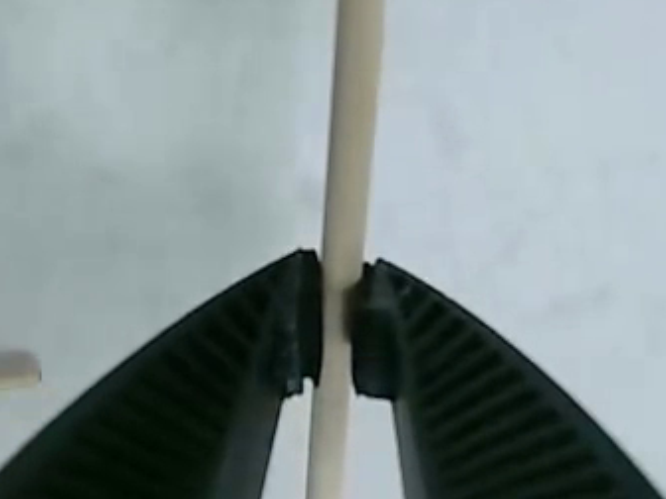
### Give the 3D distance separating pixel <226, 440> and pixel <52, 115>. No need to be exact. Spell it out.
eleven centimetres

### Judge whether pixel <288, 315> lies more than 20 centimetres away from the camera.
no

### From where this photo was taken, how far away is pixel <68, 349>? No need to be exact. Spell it out.
twenty-one centimetres

### For this image, determine the depth of pixel <609, 127>. No need to be exact. Spell it out.
seventeen centimetres

### Pixel <226, 440> vs pixel <552, 309>: is the first one nearer the camera?
yes

### How far into the scene is pixel <500, 119>, counting from the camera? No need to be exact. Spell it out.
seventeen centimetres

### Find the depth of pixel <52, 115>. No need to be exact. Spell it out.
eighteen centimetres

